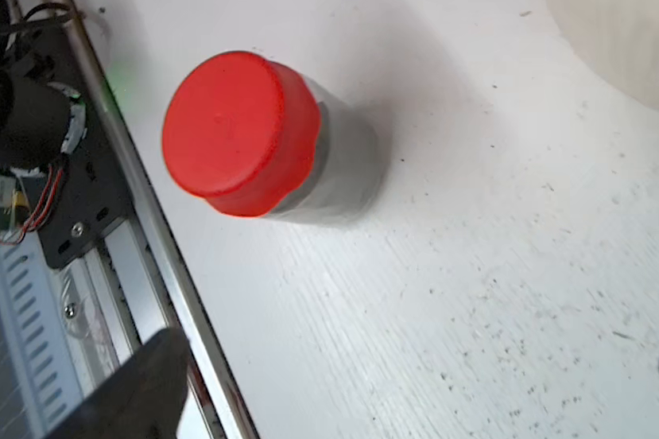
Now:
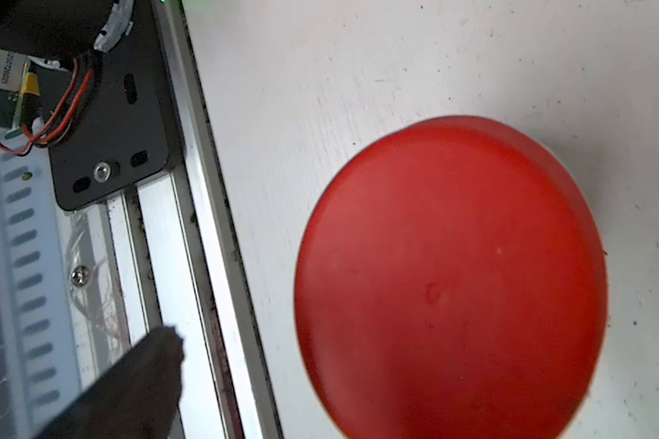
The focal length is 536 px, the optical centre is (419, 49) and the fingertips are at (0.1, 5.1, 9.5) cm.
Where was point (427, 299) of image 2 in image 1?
[217, 122]
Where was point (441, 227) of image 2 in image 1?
[218, 92]
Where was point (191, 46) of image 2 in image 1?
[129, 136]
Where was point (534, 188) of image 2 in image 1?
[264, 67]
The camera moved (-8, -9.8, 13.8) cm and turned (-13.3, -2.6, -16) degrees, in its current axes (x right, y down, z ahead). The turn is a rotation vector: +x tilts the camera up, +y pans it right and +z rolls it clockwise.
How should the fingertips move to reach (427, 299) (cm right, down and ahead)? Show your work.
In image 1: (217, 122)
Lens distortion: small
Corrected for the turn = (217, 122) rotated by (13.3, 2.6, 16) degrees = (248, -56)
Disparity in y = -56 - 299 = -355 px
Pixels from centre = -56 - 49 = -105 px
Depth = (focal length × move down - pixels from centre × move ahead) / disparity = (536 × (-9.8) - (-105) × 13.8) / (-355) = (-5252.8 - (-1449)) / (-355) = -3803.8 / (-355) = 10.7 cm
Right of the camera ≈ 0.1 cm
Down from the camera ≈ 4.7 cm
From the fingertips = (right, down, depth) - fingertips = (0.1, 4.7, 10.7) - (0.1, 5.1, 9.5) = (0.0, -0.4, 1.2) cm
Would the fingertips close on that exact spot? maybe
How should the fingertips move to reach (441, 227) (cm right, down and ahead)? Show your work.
In image 1: (218, 92)
Lens distortion: small
Corrected for the turn = (218, 92) rotated by (13.3, 2.6, 16) degrees = (255, -86)
Disparity in y = -86 - 227 = -313 px
Pixels from centre = -86 - 49 = -135 px
Depth = (focal length × move down - pixels from centre × move ahead) / disparity = (536 × (-9.8) - (-135) × 13.8) / (-313) = (-5252.8 - (-1863)) / (-313) = -3389.8 / (-313) = 10.8 cm
Right of the camera ≈ 0.4 cm
Down from the camera ≈ 3.3 cm
From the fingertips = (right, down, depth) - fingertips = (0.4, 3.3, 10.8) - (0.1, 5.1, 9.5) = (0.3, -1.8, 1.3) cm
Would the fingertips close on that exact spot? no
